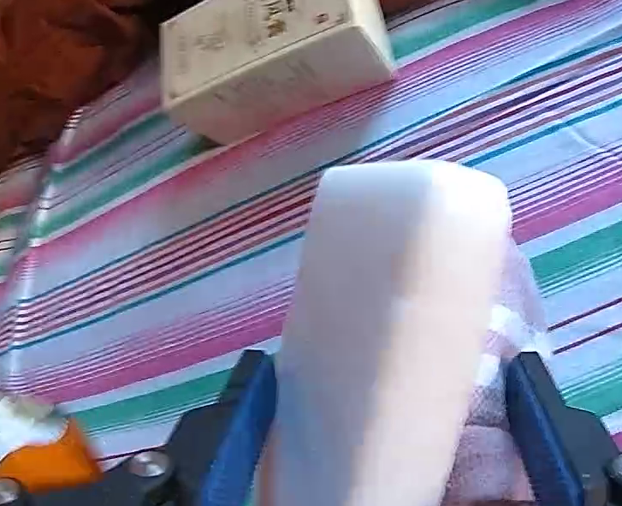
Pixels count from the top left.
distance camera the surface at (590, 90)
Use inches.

6.9 inches

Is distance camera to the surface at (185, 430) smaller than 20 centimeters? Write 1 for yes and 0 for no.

1

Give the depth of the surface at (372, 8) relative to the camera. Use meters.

0.220 meters

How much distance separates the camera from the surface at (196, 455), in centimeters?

8.8 centimeters

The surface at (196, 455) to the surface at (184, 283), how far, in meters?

0.148 meters

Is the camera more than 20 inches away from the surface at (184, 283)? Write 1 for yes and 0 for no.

0

